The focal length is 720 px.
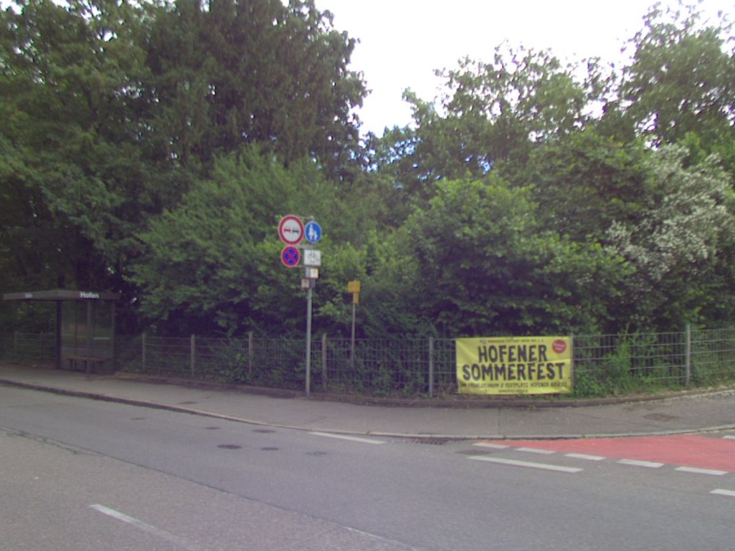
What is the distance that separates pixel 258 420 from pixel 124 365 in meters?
10.2

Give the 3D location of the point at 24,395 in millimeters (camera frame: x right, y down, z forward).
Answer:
(-8421, 2846, 17204)

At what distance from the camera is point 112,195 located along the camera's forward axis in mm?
20139

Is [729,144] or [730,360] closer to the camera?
[730,360]

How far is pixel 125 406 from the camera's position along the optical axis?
14.5 metres

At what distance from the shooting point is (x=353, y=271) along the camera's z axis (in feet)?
51.7

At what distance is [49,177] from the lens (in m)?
20.9

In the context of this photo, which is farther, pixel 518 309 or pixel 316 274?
pixel 316 274

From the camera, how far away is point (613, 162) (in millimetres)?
14106

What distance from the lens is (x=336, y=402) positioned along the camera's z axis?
44.7 ft

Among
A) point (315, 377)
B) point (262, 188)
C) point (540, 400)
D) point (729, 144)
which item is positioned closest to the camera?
point (540, 400)

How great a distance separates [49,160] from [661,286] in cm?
1748

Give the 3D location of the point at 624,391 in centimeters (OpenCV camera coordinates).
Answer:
(458, 203, 1282)

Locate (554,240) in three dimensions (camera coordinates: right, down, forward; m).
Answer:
(3.23, -0.58, 12.50)

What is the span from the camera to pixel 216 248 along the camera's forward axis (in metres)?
17.7

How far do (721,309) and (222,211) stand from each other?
12.0 metres

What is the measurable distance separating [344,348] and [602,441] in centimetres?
591

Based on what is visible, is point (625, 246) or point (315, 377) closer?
point (625, 246)

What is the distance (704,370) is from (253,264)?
9940mm

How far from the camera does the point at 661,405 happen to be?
12.2 metres

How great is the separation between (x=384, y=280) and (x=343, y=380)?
212 centimetres

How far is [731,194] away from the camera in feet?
47.0

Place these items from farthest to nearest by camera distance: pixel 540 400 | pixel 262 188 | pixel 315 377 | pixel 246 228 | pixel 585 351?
pixel 262 188 → pixel 246 228 → pixel 315 377 → pixel 585 351 → pixel 540 400
